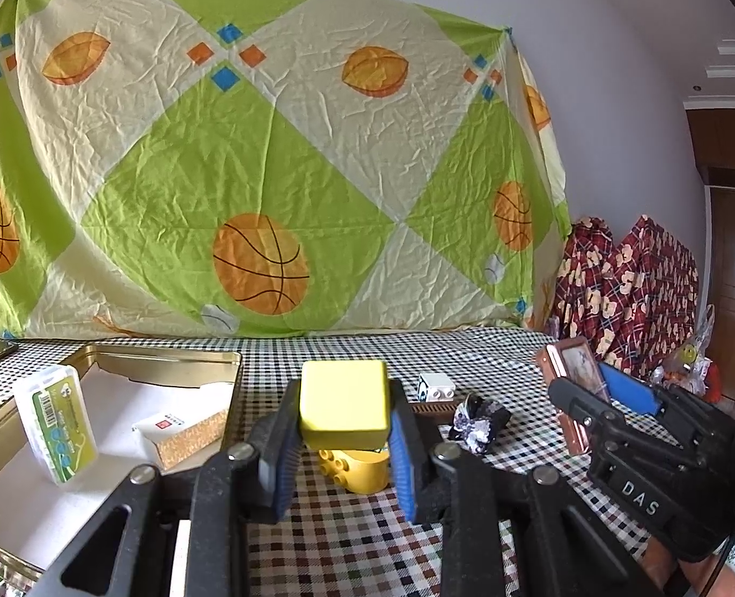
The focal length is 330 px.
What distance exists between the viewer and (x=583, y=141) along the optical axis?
2.553 feet

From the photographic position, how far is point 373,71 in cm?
50.4

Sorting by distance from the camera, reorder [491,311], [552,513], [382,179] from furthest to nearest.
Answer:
1. [491,311]
2. [382,179]
3. [552,513]

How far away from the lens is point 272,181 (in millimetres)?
470

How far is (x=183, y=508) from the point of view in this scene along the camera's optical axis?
0.06m

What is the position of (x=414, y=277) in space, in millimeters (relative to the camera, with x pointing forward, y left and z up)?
(604, -88, 40)

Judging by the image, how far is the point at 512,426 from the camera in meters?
0.30

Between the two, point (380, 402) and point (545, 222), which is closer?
point (380, 402)

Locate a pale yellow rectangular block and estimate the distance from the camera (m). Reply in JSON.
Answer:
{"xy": [344, 404], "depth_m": 0.098}

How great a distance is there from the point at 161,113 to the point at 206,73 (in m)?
0.10

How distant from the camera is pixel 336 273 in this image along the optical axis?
21.30 inches

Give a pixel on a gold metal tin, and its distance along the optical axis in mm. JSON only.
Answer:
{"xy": [166, 363], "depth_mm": 304}

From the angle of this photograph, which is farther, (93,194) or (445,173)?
(445,173)

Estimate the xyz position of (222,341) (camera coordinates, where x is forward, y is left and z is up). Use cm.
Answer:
(49.7, 23.7, -7.0)

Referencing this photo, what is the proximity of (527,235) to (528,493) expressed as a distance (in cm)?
74.6

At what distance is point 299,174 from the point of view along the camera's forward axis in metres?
0.48

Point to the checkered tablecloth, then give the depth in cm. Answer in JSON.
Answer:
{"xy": [353, 546], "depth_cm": 15.4}

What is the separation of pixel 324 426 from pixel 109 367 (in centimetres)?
34.3

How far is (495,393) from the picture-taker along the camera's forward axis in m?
0.39

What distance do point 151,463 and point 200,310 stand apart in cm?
32.5
